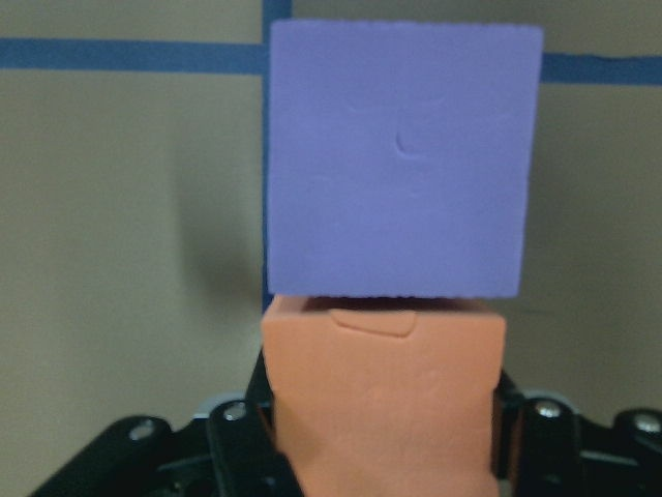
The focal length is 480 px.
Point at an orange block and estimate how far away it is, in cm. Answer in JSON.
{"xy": [383, 393], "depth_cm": 11.9}
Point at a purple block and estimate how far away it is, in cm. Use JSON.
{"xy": [403, 155], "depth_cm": 10.1}
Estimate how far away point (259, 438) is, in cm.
9.7
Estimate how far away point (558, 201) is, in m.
0.16
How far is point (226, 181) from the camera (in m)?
0.17
